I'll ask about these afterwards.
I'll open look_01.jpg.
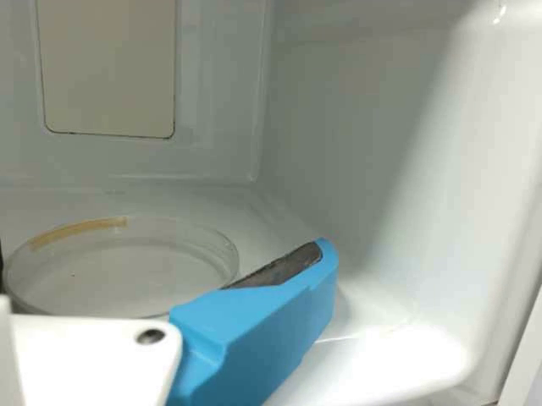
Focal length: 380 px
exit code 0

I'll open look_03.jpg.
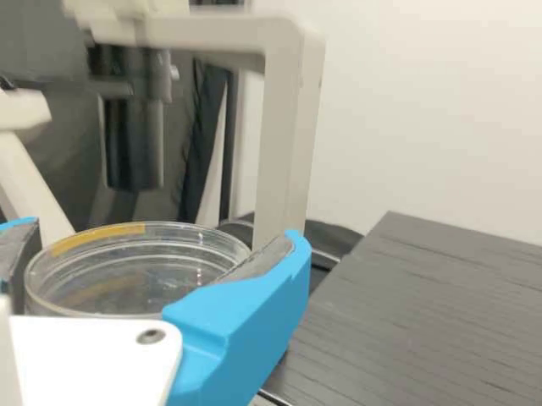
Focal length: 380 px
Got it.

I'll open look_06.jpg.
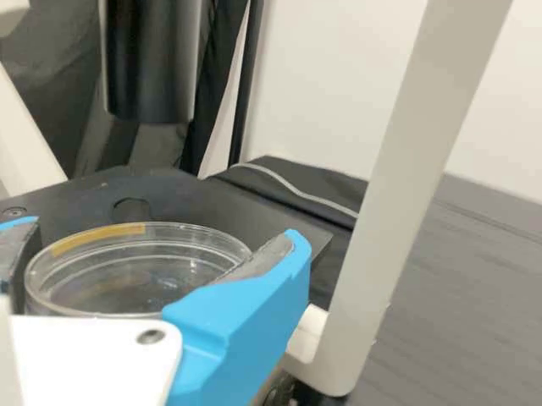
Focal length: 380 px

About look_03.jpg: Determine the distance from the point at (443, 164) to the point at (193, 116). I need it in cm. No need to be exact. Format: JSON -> {"estimate_cm": 79}
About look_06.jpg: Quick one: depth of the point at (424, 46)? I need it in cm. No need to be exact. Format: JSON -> {"estimate_cm": 13}
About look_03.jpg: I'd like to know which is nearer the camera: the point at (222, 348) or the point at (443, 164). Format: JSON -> {"estimate": "point at (222, 348)"}
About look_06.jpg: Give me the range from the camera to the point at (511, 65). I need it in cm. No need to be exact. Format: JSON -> {"estimate_cm": 80}
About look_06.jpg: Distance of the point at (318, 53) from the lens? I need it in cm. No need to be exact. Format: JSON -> {"estimate_cm": 101}
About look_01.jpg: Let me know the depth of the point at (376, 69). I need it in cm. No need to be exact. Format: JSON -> {"estimate_cm": 20}
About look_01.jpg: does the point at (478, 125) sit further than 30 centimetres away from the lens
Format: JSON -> {"estimate": false}
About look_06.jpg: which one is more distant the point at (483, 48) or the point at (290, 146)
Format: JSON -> {"estimate": "point at (290, 146)"}
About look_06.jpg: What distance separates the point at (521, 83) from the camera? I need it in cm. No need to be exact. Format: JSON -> {"estimate_cm": 80}
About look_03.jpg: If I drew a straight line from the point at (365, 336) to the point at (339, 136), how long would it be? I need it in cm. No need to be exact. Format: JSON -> {"estimate_cm": 82}
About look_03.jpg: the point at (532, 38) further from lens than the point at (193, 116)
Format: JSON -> {"estimate": false}
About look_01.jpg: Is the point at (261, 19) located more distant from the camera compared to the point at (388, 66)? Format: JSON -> {"estimate": true}
